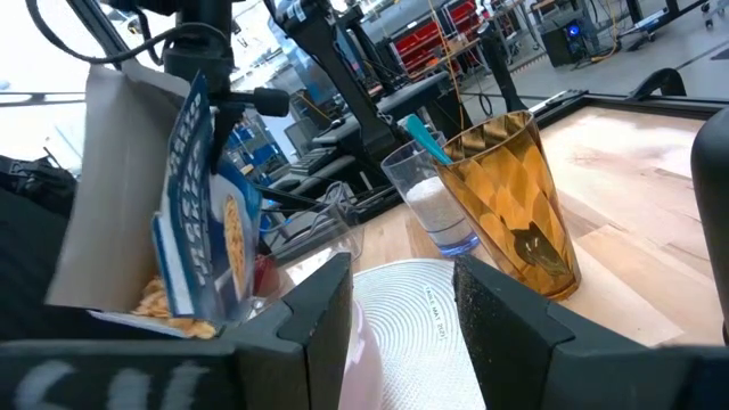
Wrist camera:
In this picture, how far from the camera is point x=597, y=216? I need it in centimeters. 40.0
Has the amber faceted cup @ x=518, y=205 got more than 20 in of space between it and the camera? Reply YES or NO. NO
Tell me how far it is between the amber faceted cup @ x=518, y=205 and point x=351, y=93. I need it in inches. 18.3
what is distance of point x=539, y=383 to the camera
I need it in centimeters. 6.2
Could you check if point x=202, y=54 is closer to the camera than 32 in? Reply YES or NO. YES
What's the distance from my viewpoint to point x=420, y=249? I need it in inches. 21.8
